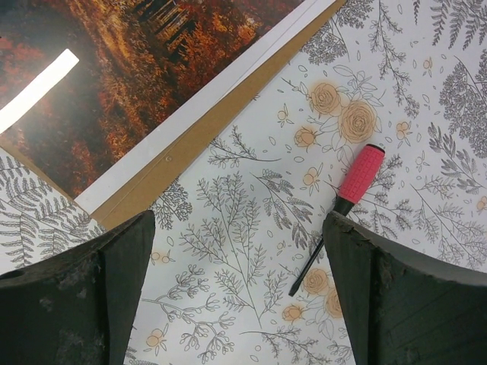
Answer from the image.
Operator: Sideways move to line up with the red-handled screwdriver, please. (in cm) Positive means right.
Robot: 11.3
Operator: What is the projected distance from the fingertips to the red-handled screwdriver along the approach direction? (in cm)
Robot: 9.7
